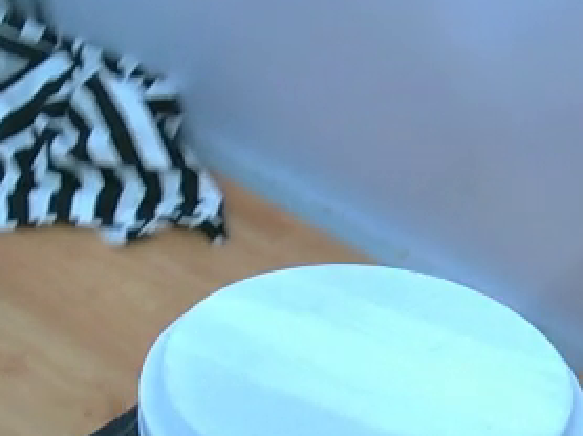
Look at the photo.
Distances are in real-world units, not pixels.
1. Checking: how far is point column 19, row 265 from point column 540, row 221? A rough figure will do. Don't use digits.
Forty-three centimetres
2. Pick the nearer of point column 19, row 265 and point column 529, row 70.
Point column 529, row 70
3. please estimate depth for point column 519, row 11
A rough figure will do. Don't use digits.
Fifty-three centimetres
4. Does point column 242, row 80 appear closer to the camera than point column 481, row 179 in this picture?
Nope
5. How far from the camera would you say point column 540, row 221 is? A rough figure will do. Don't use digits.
Sixty-three centimetres
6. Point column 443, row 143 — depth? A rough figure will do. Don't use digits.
Sixty-four centimetres
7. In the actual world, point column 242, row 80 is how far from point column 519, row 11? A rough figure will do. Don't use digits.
Twenty-nine centimetres
